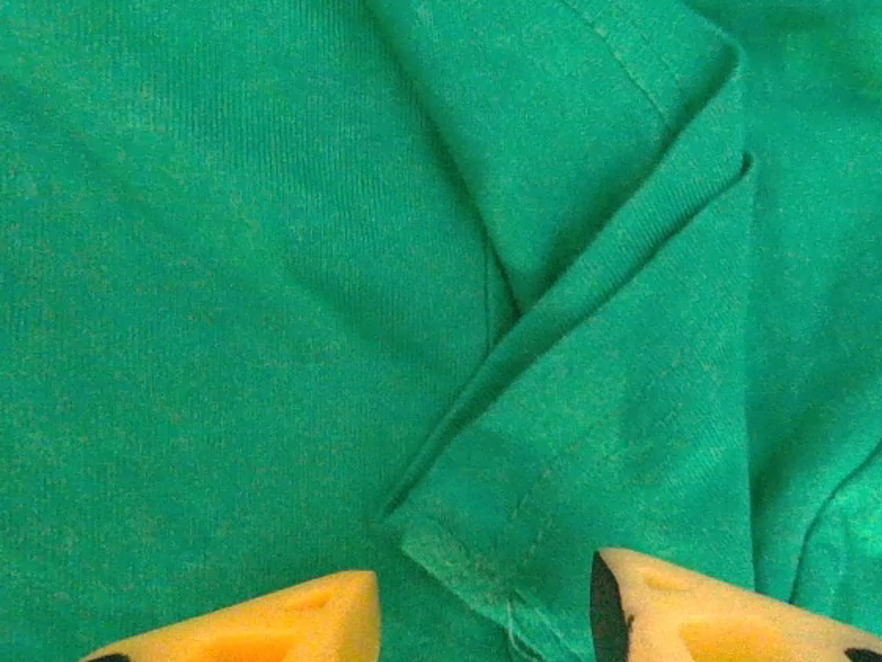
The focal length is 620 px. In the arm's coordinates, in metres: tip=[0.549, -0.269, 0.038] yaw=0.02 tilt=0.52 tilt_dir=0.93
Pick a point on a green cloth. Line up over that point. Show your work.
Green cloth: at (446, 283)
Spot straight below the gripper: (470, 567)
Gap right in the image ≈ -0.003 m
Gap up in the image ≈ 0.046 m
Image right, in the arm's axes = (cos(yaw), sin(yaw)) = (cos(0.02), sin(0.02)) = (1.000, 0.020)
Image up, in the arm's axes = (-sin(yaw), cos(yaw)) = (-0.020, 1.000)
Move = gap right × image right + gap up × image up = -0.003 × (1.000, 0.020) + 0.046 × (-0.020, 1.000) = (-0.004, 0.046) m
Goal = tip + move = (0.549, -0.269) + (-0.004, 0.046) = (0.545, -0.223) m
Length of the move = √((-0.004)² + 0.046²) = 0.046 m
Lined up already (within 0.02 m)? 0.046 ≥ 0.02, so no
